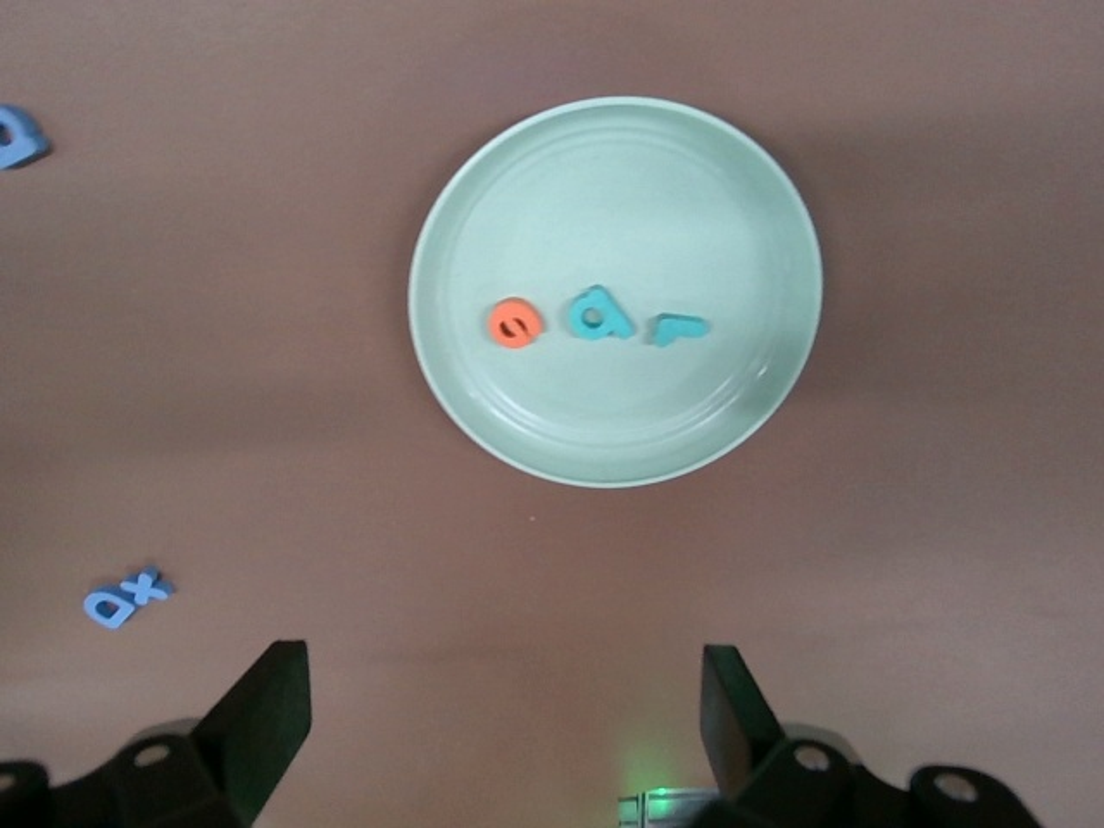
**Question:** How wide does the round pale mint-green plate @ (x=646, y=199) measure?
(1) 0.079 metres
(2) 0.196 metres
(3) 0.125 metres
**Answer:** 2

